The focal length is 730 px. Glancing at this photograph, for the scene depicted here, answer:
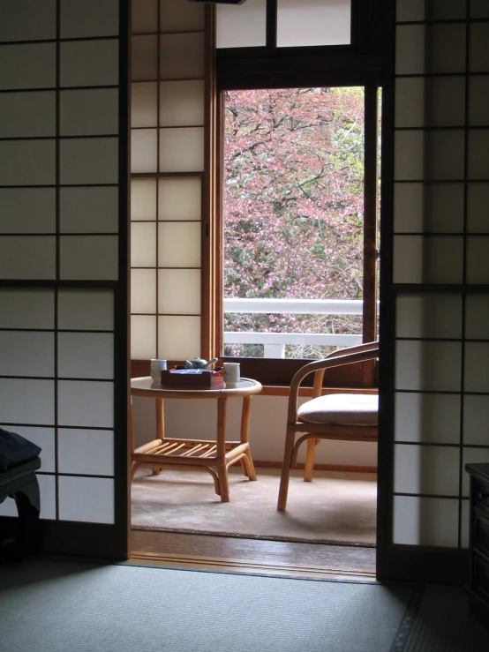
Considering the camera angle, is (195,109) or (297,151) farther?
(297,151)

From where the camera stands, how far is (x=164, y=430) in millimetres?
4602

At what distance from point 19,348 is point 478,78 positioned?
79.2 inches

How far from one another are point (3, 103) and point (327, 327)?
4471 mm

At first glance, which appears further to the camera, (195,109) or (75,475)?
(195,109)

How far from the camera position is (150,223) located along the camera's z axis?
15.1 feet

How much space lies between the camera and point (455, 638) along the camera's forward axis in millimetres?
2119

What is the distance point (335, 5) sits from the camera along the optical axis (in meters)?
4.41

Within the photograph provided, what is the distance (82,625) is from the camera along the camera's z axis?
86.4 inches

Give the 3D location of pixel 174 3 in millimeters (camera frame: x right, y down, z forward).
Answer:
(-431, -1984, 4508)

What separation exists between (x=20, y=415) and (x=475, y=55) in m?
2.19

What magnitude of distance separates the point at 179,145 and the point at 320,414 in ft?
6.61

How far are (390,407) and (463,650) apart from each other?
34.1 inches

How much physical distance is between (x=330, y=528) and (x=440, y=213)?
58.3 inches

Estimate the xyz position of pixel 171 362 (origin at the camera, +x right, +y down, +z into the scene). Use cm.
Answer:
(-45, 22, 456)

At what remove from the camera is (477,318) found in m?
2.61

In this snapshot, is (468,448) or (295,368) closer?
(468,448)

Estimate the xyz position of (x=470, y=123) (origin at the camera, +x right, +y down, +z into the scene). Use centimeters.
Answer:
(80, -72, 260)

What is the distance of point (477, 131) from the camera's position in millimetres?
2598

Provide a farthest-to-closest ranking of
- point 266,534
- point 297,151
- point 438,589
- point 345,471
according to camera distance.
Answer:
point 297,151 > point 345,471 > point 266,534 > point 438,589

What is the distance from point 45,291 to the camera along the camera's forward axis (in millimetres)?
2902

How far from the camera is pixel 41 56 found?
2879 millimetres

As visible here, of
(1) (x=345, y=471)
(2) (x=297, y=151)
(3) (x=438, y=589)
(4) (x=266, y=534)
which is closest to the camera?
(3) (x=438, y=589)
